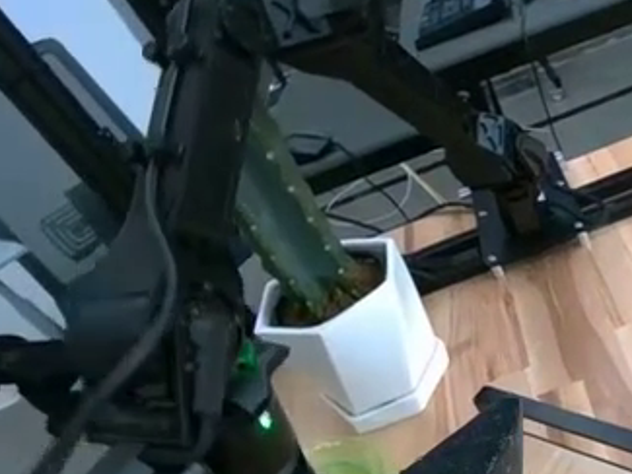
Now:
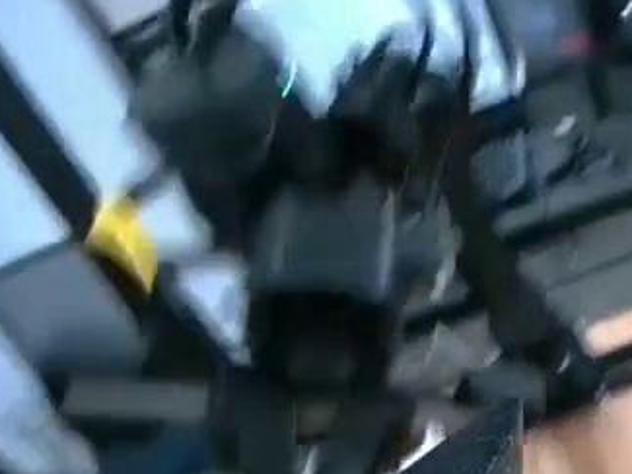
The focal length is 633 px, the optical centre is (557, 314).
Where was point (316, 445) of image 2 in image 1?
moved
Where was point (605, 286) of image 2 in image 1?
[588, 128]
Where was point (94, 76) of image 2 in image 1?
out of view
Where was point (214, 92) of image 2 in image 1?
moved
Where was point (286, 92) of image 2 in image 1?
moved
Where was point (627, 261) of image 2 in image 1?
[611, 101]
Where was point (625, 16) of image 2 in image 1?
out of view
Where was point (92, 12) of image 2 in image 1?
out of view
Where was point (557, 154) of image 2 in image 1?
out of view
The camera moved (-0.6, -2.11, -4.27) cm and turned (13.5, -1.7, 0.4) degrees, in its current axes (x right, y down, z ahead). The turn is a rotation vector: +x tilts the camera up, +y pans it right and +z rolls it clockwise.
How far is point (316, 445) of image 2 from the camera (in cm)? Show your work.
In image 1: it moved, so can't triangulate
Depth by eye ~ 23.8 cm
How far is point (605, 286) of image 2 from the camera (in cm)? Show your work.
In image 1: (588, 128)
Lens distortion: small
Without the rotation = (588, 128) rotated by (-13.5, 1.7, -0.4) degrees = (605, 282)
Shift in y = 282 - 286 = -4 px, too small to triangulate
Depth by eye ~ 313.3 cm
